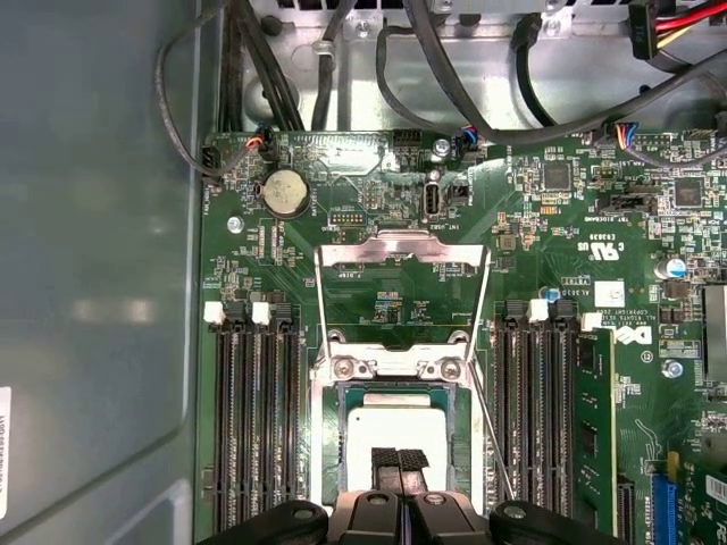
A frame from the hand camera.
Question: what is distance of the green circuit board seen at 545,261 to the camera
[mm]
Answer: 201 millimeters

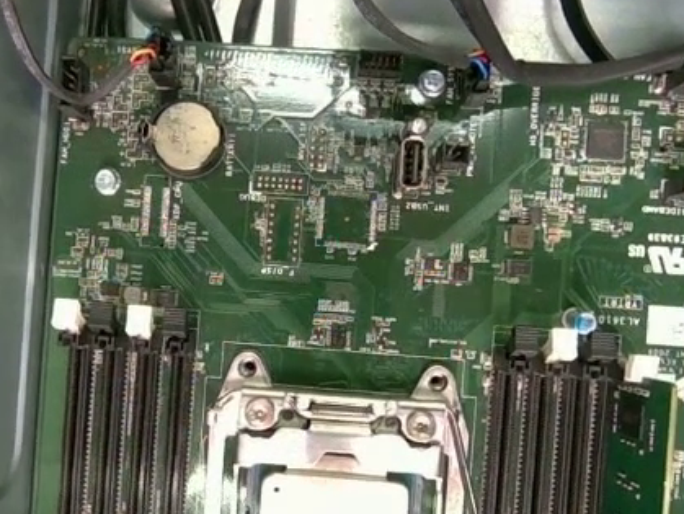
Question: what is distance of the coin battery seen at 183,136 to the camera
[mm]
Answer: 187 millimeters

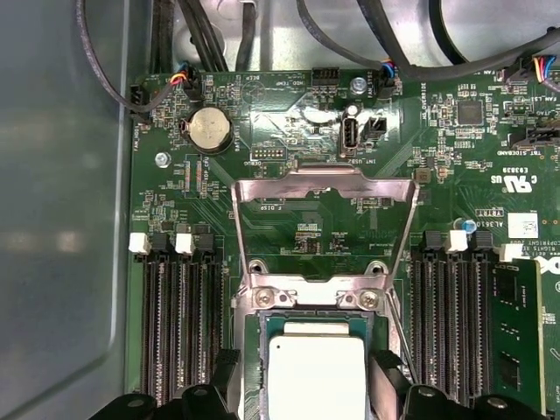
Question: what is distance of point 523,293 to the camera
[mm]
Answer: 130 millimeters

